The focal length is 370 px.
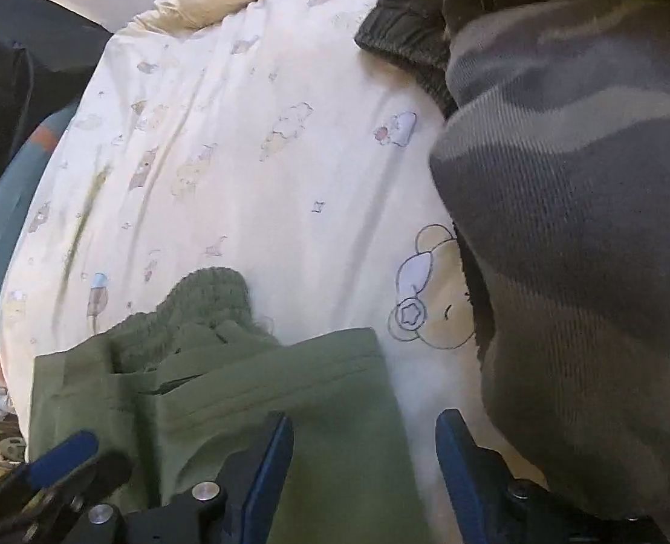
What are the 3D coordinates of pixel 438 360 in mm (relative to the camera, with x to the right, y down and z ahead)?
(41, 35, 142)

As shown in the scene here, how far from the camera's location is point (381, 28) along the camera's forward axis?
0.748 ft

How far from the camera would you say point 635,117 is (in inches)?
2.01

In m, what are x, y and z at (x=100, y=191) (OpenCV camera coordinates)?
(-0.359, -0.134, 0.482)

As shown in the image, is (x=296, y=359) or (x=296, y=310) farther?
(x=296, y=310)

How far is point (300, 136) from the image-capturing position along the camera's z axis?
0.260 m

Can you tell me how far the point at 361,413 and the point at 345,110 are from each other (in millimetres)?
202

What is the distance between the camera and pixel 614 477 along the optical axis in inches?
1.84

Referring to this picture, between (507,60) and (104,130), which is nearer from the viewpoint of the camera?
(507,60)

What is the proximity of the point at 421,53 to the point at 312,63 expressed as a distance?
14.3 centimetres

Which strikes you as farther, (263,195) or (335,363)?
(263,195)

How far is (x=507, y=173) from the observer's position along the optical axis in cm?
6.3

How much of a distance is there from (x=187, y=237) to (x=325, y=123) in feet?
0.469

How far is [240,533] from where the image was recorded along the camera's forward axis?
0.061 m

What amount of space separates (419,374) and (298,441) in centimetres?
5.6

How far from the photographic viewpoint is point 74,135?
54.4 cm

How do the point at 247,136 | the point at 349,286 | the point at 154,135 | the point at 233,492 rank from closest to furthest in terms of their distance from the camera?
the point at 233,492, the point at 349,286, the point at 247,136, the point at 154,135

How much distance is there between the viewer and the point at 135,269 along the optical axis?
33.0cm

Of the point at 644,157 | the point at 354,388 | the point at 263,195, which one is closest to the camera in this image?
the point at 644,157

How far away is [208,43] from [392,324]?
0.715m

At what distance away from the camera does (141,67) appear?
0.644 metres

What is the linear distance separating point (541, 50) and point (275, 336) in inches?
7.01

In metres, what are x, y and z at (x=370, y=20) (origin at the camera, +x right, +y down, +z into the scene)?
(0.022, -0.193, 0.237)
